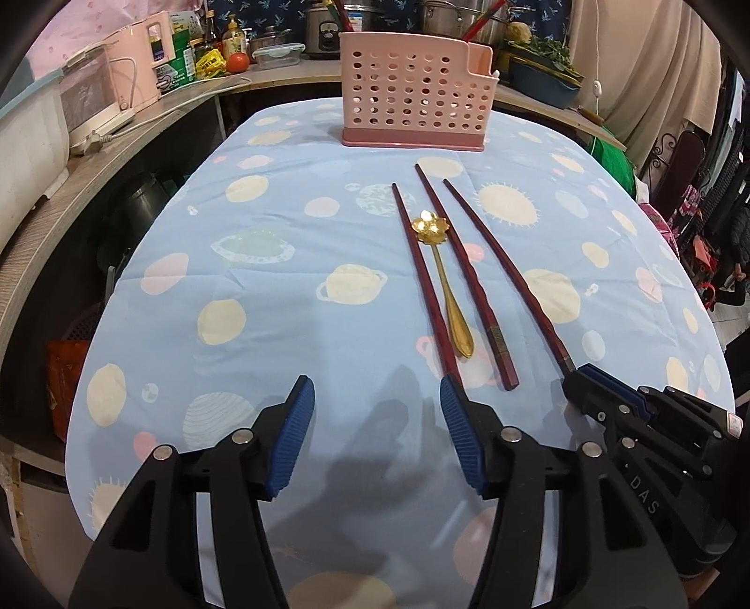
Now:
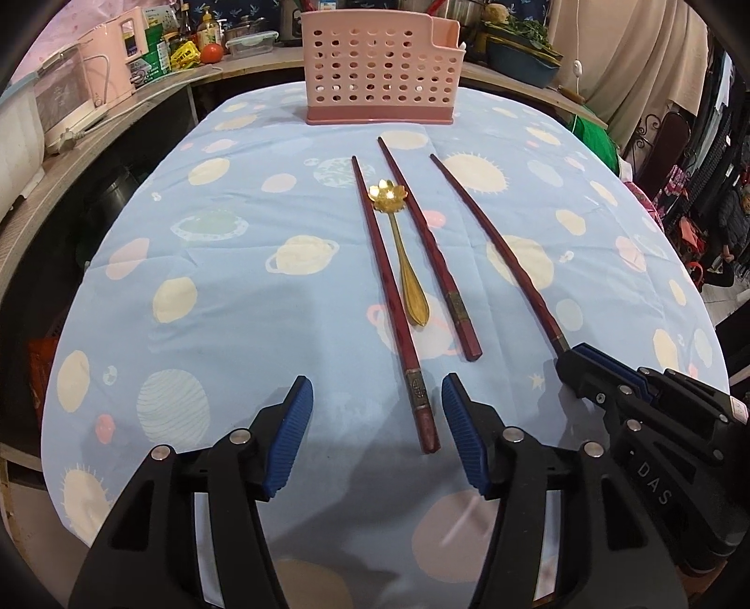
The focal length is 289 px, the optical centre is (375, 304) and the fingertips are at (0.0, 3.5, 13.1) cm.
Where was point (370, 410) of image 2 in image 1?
[418, 434]
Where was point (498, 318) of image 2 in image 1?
[532, 350]
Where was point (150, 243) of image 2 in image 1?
[189, 259]
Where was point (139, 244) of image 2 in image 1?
[177, 259]
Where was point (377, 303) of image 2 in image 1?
[425, 335]
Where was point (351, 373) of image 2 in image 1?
[402, 400]
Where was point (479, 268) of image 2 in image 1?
[515, 302]
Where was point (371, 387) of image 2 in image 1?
[420, 412]
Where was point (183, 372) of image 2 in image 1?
[234, 396]
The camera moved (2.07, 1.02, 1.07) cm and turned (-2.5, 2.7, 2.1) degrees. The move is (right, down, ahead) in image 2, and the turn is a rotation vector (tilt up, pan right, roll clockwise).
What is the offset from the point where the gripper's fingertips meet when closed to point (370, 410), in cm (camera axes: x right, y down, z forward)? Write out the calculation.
Same point in image 1: (418, 434)
Lens distortion: too large to triangulate
Depth by eye: about 12.5 cm
Right of the camera: about -0.3 cm
Down from the camera: about 4.8 cm
Offset = (right, down, depth) - fingertips = (-0.3, 4.8, 12.5) - (0.0, 3.5, 13.1) = (-0.3, 1.3, -0.6) cm
Between the fingers? maybe
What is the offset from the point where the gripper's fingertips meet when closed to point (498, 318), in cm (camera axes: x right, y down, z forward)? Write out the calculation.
Same point in image 1: (532, 350)
Lens distortion: too large to triangulate
Depth by eye: about 15.5 cm
Right of the camera: about 7.0 cm
Down from the camera: about 0.8 cm
Offset = (right, down, depth) - fingertips = (7.0, 0.8, 15.5) - (0.0, 3.5, 13.1) = (7.0, -2.7, 2.4) cm
Between the fingers? no
